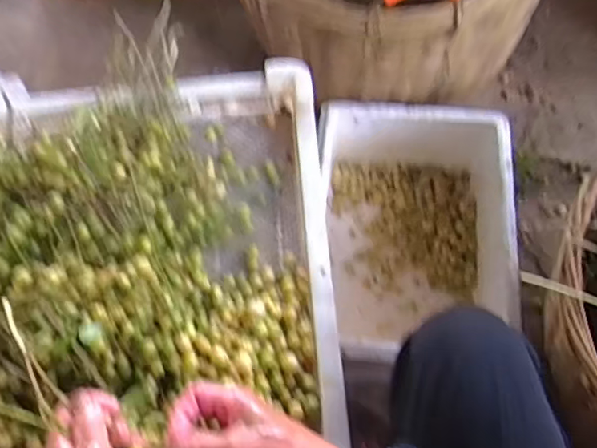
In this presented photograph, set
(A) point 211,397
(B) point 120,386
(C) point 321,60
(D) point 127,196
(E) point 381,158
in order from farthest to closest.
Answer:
(E) point 381,158
(C) point 321,60
(D) point 127,196
(B) point 120,386
(A) point 211,397

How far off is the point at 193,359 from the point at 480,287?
1.680 feet

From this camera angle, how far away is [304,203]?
659mm

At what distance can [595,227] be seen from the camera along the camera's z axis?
0.57m

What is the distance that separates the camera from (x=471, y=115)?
2.986ft

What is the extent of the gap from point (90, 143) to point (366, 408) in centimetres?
58.8

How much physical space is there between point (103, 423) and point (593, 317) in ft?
1.74

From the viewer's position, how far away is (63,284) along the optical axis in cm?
55.4

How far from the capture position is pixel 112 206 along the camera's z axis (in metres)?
0.60

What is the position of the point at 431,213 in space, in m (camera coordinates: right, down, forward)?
(0.244, -0.018, 0.977)

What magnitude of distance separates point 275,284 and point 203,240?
4.51 inches

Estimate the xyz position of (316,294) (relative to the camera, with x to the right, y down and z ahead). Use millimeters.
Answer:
(20, 81, 599)

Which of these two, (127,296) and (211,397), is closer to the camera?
(211,397)

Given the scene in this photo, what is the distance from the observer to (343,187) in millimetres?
1023

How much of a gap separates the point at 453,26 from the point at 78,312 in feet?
2.08

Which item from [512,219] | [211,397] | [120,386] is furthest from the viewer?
[512,219]

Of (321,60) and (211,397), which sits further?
(321,60)

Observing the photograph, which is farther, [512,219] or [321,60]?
[321,60]

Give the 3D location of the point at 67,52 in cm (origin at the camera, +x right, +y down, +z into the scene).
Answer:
(-52.7, -38.9, 121.8)

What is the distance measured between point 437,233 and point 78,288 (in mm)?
640

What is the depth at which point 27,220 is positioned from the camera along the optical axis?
612mm

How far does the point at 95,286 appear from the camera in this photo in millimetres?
544

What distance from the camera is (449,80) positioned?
0.92 m
